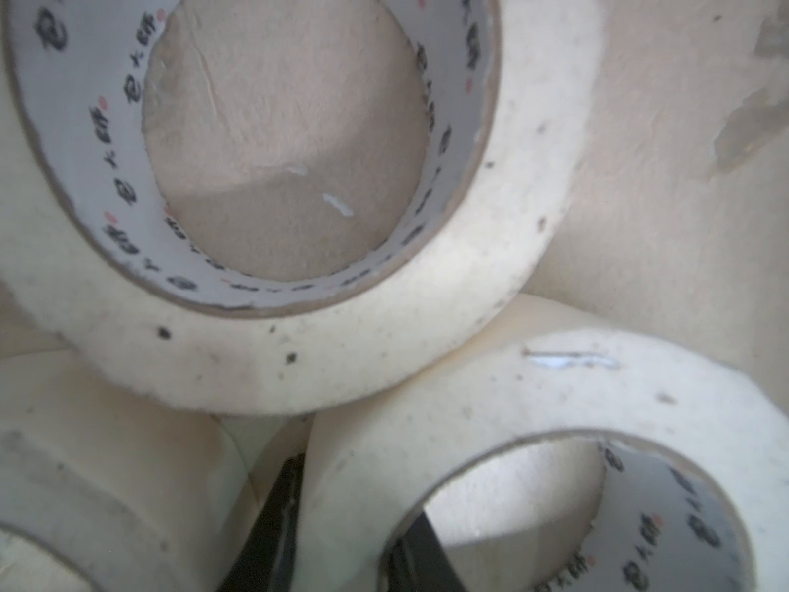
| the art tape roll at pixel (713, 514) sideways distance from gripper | 0.08 m to the right. |
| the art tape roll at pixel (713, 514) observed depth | 0.07 m. |
